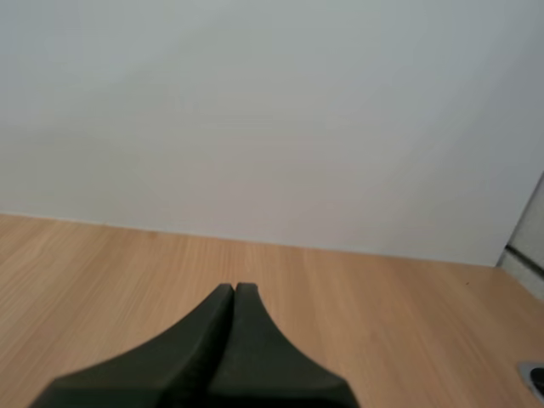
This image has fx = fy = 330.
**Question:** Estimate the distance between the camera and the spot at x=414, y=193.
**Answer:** Close to 0.474 m.

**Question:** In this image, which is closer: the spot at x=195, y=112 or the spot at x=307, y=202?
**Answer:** The spot at x=195, y=112.

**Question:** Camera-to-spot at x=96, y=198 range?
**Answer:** Depth: 0.430 m.

